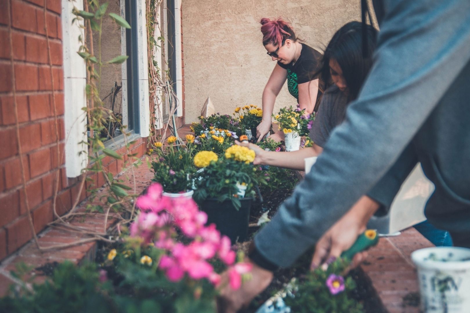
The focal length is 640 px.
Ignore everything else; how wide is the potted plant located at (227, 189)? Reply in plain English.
For the potted plant located at (227, 189), the width is 30cm.
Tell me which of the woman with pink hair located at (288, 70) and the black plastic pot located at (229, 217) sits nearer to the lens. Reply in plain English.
Depth-wise, of the woman with pink hair located at (288, 70) and the black plastic pot located at (229, 217), the nearer is the black plastic pot.
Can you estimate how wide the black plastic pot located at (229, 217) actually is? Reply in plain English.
The real width of the black plastic pot located at (229, 217) is roughly 16cm.
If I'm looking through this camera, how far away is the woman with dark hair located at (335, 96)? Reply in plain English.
The camera sees the woman with dark hair located at (335, 96) at a depth of 291cm.
